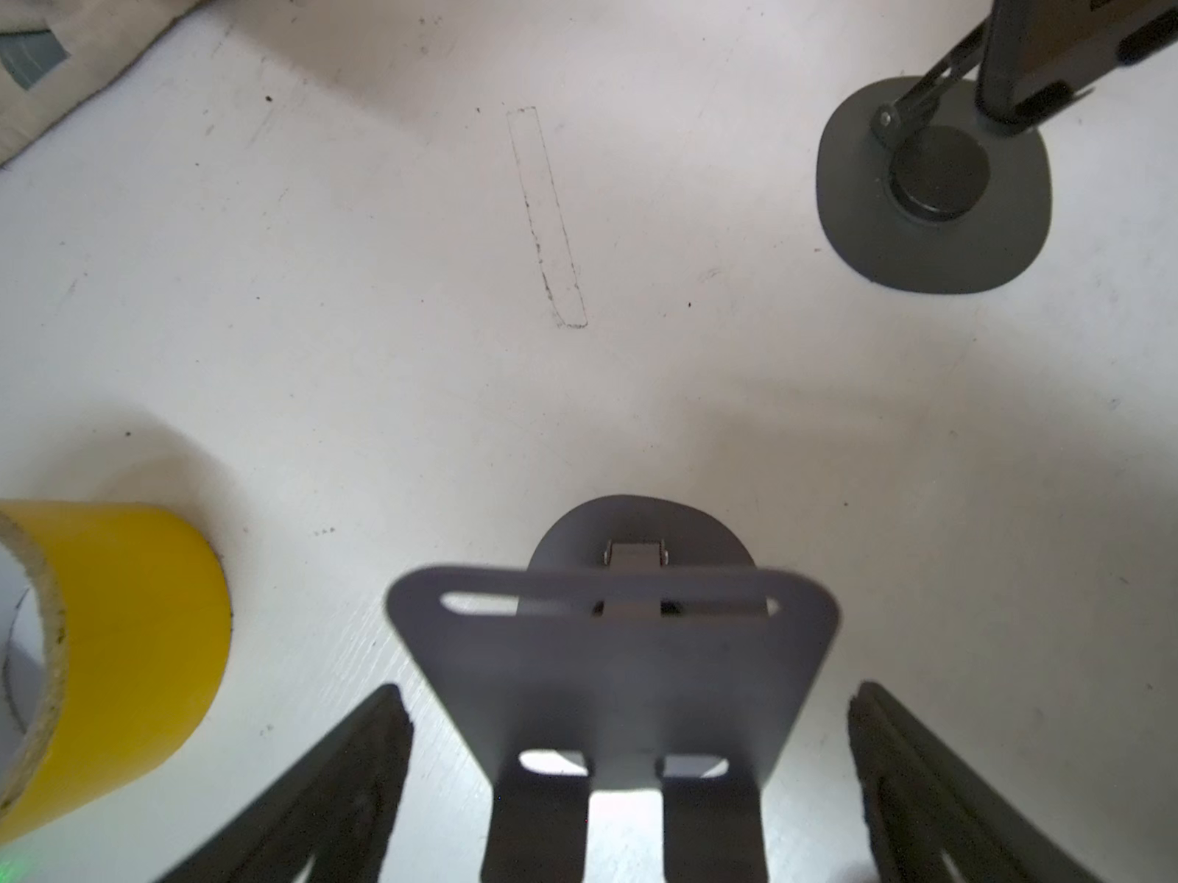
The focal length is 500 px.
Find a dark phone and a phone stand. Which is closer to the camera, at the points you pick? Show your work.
Dark phone: pixel (1056, 44), depth ≈ 11.4 cm
Phone stand: pixel (933, 182), depth ≈ 17.6 cm
Depths: 11.4 < 17.6
Closer: dark phone
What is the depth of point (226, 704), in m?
0.166
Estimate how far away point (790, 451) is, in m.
0.168
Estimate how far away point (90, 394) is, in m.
0.186
